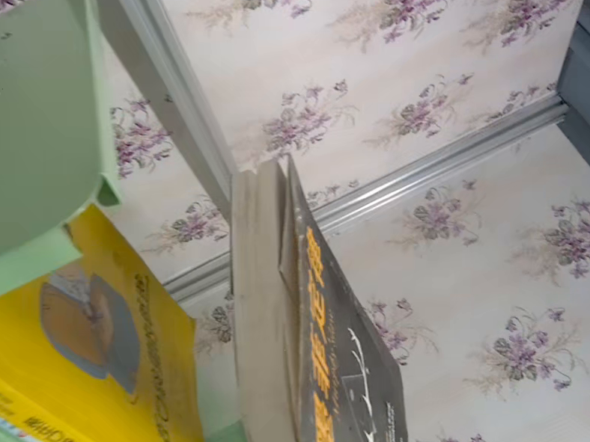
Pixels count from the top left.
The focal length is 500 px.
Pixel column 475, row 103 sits 843 mm from the camera.
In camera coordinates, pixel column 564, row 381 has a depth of 763 mm.
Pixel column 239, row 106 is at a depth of 634 mm.
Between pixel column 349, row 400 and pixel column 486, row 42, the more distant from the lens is pixel column 486, row 42.
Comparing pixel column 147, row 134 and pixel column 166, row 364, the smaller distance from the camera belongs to pixel column 166, row 364.
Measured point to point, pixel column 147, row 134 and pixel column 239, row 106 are 119 mm apart.
